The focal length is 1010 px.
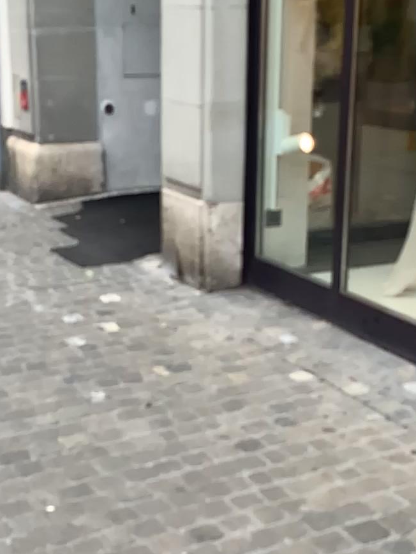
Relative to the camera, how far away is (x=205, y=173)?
471cm

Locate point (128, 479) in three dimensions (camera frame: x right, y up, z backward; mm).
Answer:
(-236, -599, -2981)

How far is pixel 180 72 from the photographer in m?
4.64

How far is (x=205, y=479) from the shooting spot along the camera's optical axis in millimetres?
2969

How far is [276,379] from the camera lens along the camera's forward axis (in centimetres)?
373

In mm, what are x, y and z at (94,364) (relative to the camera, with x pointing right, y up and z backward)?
(-439, -340, -3902)

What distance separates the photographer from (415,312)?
4096 mm

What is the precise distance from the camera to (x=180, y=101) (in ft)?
15.3

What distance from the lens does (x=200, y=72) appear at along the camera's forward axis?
4595 mm

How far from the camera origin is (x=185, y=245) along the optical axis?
4.85 metres

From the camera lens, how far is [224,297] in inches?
185

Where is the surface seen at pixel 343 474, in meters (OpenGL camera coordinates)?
(0.40, -0.59, -2.99)
